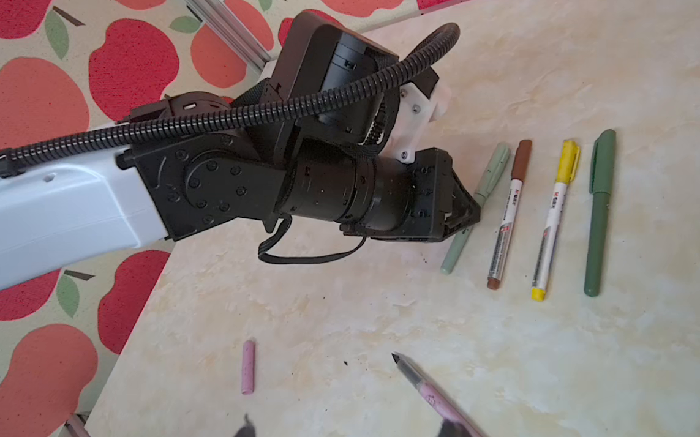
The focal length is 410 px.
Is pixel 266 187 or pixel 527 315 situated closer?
pixel 266 187

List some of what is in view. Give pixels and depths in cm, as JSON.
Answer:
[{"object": "pink pen", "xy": [430, 397], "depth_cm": 34.5}]

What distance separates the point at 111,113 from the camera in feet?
2.351

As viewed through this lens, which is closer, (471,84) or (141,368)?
(471,84)

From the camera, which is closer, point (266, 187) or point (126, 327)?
point (266, 187)

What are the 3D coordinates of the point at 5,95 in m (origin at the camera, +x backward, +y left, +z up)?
(-0.607, 0.514, 0.172)

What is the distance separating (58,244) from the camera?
0.215m

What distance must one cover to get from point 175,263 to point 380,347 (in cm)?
45.9

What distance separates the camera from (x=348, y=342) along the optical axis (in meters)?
0.430

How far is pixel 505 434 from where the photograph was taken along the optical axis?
311mm

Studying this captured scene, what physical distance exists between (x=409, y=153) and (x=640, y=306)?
19.5 centimetres

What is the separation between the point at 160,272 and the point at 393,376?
0.582 m

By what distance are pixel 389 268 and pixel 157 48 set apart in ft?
2.068

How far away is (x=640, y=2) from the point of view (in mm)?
402

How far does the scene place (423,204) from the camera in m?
0.319

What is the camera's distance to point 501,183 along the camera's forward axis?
406mm

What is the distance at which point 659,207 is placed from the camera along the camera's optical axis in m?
0.315

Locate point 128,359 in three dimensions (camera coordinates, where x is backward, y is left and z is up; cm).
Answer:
(-67.0, 35.9, -21.4)
